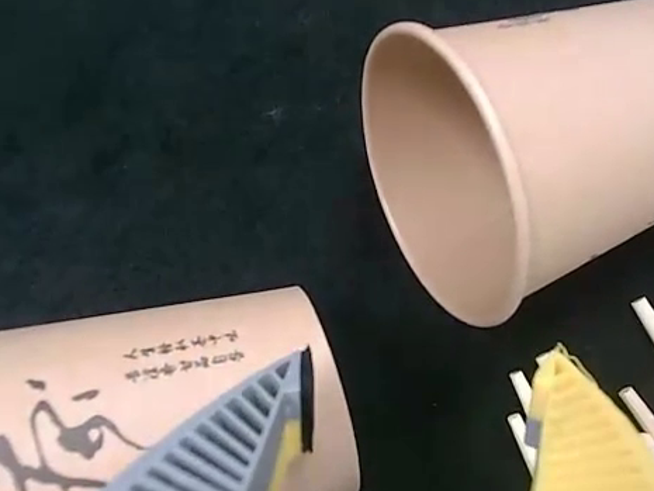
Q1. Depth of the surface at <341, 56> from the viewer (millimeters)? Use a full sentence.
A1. Relative to the camera, the surface at <341, 56> sits at a depth of 195 millimeters.

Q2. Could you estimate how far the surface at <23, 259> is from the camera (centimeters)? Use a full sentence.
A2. The surface at <23, 259> sits 17.9 centimeters from the camera.

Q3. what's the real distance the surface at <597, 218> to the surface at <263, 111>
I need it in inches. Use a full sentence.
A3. The distance from the surface at <597, 218> to the surface at <263, 111> is 4.0 inches.

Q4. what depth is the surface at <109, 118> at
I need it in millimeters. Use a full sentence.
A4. From where the picture was taken, the surface at <109, 118> is about 186 millimeters away.

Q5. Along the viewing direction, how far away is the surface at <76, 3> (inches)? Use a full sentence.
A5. The surface at <76, 3> sits 7.5 inches from the camera.

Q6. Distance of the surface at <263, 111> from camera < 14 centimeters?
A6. no

